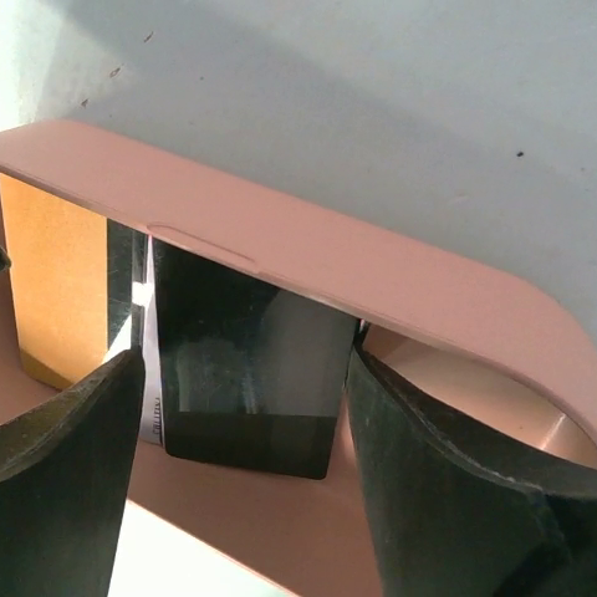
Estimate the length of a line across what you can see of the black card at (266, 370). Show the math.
True span ≈ 5.8 cm
Edges: (144, 344), (343, 387)
Span in the image = √((343 − 144)² + (387 − 344)²) = 204 px
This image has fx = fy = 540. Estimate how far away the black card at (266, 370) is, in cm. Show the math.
Depth = focal length × true span ÷ span in the image = 540 × 5.8 ÷ 204 = 15.4 cm
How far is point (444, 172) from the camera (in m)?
0.121
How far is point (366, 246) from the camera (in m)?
0.122
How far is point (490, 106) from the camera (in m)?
0.111
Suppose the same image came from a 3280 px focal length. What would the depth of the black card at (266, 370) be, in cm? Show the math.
Depth = focal length × true span ÷ span in the image = 3280 × 5.8 ÷ 204 = 93.3 cm
